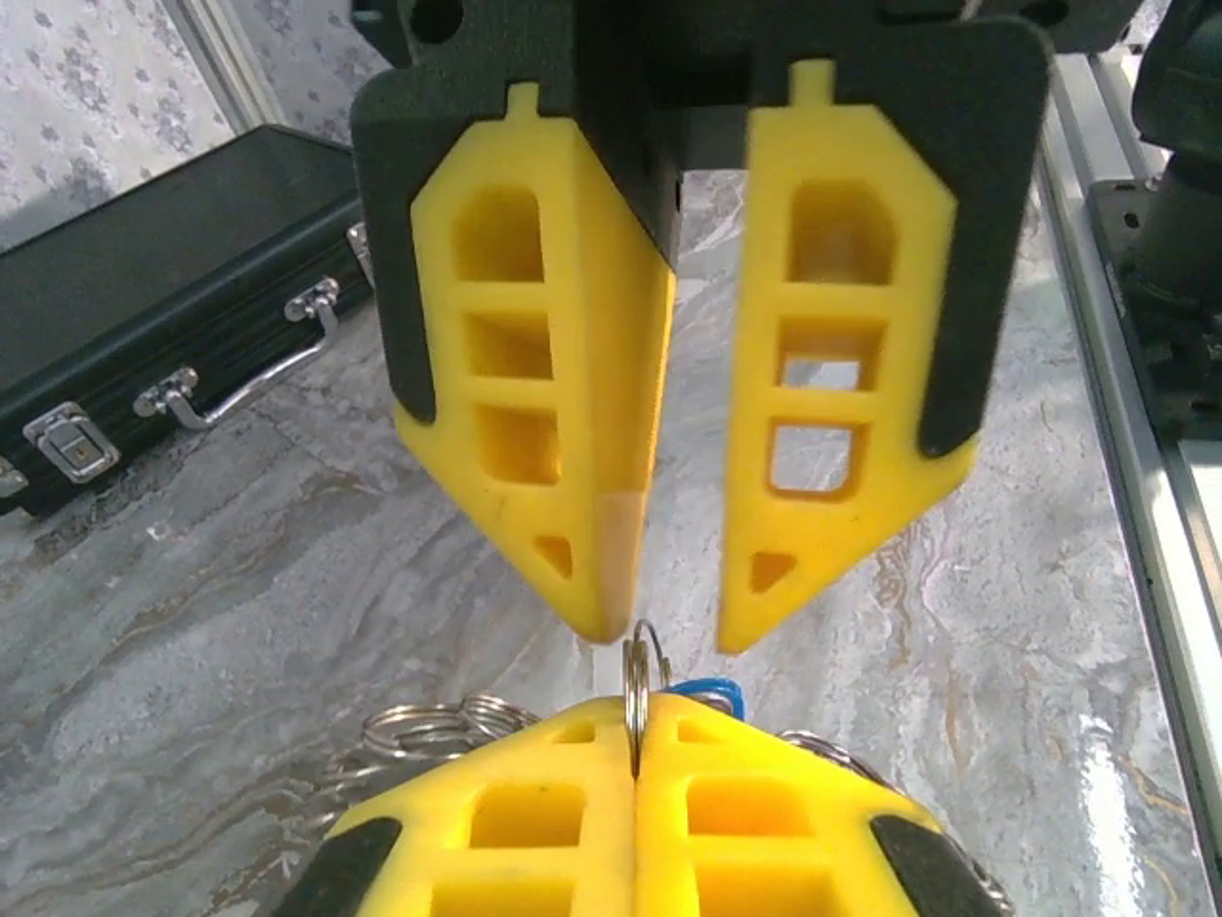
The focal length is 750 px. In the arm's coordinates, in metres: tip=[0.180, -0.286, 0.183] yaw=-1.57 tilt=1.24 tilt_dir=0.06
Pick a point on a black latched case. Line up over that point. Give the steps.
Black latched case: at (172, 300)
Where the gripper would land: below the picture
Gap right in the picture ≈ -0.263 m
Gap up in the picture ≈ 0.296 m
Picture right, in the arm's axes = (cos(yaw), sin(yaw)) = (cos(-1.57), sin(-1.57)) = (0.001, -1.000)
Picture up, in the arm's axes = (-sin(yaw), cos(yaw)) = (1.000, 0.001)
Move = gap right * picture right + gap up * picture up = -0.263 * (0.001, -1.000) + 0.296 * (1.000, 0.001) = (0.296, 0.263) m
Target = tip + move = (0.180, -0.286) + (0.296, 0.263) = (0.476, -0.023) m
Distance to move = sqrt(0.296^2 + 0.263^2) = 0.396 m
Lined up before moving (within 0.02 m)? 0.396 >= 0.02, so no
